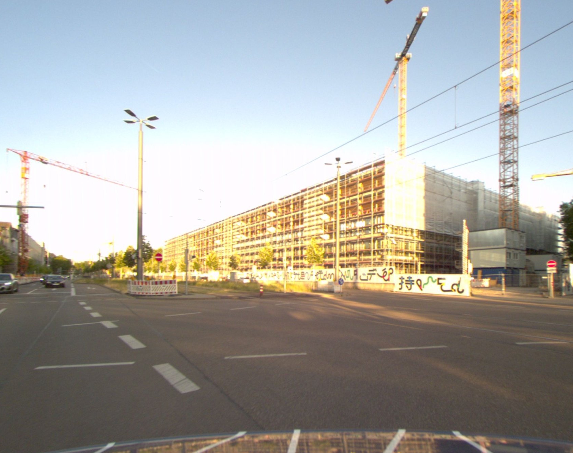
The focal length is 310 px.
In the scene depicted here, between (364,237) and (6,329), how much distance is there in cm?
4815

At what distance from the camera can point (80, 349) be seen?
6.60 m

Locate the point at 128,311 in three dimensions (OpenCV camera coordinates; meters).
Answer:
(-6.86, 3.73, 13.33)

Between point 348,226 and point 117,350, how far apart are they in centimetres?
5274

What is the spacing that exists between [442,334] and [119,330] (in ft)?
30.2

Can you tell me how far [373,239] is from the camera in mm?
52673

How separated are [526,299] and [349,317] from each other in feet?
72.3

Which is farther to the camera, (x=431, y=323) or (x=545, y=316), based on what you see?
(x=545, y=316)

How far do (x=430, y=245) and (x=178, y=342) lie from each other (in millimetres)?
55928

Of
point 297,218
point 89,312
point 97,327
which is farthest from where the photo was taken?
point 297,218

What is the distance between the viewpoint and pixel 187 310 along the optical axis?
13.5 metres

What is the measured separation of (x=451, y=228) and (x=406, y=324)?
187 ft

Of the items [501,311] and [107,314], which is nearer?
[107,314]

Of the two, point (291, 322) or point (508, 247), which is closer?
point (291, 322)

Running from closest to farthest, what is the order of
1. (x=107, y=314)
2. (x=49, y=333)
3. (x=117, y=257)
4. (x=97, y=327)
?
(x=49, y=333)
(x=97, y=327)
(x=107, y=314)
(x=117, y=257)

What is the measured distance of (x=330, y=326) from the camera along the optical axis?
939cm

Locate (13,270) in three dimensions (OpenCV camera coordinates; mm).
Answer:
(-52052, 8589, 60770)

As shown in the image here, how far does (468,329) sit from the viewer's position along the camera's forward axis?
880 centimetres

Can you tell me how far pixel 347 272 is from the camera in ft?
144

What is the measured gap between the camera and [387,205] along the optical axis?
4928cm

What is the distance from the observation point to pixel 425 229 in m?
54.5

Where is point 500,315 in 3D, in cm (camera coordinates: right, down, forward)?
(910, 376, 1239)

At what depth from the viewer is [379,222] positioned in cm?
5214
